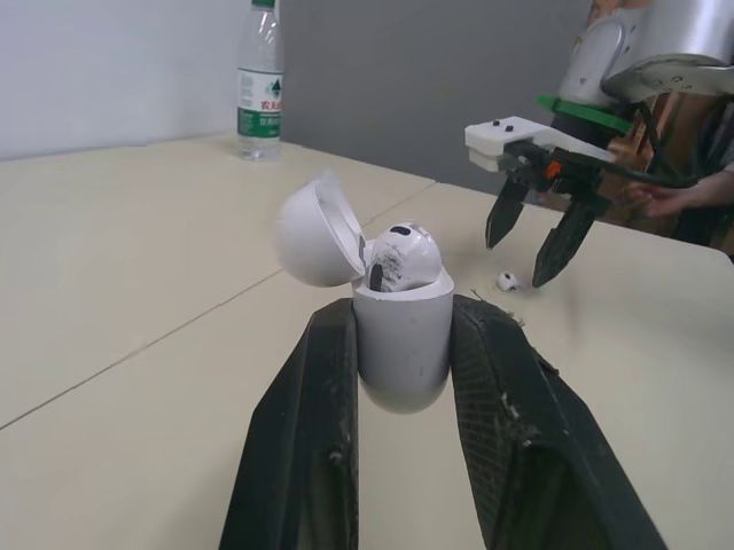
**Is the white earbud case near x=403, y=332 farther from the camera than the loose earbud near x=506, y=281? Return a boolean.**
False

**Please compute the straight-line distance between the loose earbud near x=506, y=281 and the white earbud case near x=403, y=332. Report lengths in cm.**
34.0

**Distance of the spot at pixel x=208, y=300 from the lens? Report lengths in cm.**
33.0

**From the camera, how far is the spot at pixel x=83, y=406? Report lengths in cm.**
22.9

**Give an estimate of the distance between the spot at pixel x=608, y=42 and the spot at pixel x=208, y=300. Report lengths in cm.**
34.3

